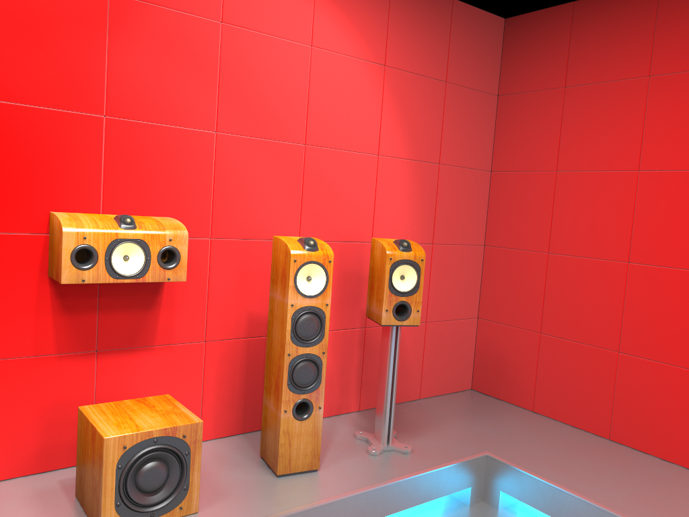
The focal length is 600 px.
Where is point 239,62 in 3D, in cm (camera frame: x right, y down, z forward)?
(-50, -93, 282)

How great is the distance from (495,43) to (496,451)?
8.33ft

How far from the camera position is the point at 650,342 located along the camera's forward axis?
10.4 feet

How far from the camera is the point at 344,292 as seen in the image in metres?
3.36

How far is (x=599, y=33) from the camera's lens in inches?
134

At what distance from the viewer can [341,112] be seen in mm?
3212

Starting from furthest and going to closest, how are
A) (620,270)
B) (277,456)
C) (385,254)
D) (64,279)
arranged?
(620,270), (385,254), (277,456), (64,279)

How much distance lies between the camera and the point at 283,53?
2961mm

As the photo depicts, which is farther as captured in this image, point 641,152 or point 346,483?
point 641,152

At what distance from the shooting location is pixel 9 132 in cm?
229

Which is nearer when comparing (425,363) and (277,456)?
(277,456)

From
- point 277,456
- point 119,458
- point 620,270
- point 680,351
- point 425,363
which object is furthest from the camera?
point 425,363

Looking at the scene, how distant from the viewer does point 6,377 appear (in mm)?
2373

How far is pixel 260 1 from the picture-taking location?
9.36 feet

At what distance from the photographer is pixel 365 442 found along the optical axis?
121 inches

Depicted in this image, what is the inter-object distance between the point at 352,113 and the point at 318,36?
436mm

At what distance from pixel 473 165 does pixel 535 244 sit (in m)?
0.65

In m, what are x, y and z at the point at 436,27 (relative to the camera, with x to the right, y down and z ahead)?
(0.55, -1.38, 3.56)

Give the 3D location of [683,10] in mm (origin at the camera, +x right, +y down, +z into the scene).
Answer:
(1730, -1263, 3040)

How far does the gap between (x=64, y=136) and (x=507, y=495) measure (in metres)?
2.64

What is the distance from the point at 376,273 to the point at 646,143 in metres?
1.63

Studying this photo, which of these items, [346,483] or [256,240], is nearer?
[346,483]

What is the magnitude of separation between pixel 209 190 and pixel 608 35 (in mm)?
2384
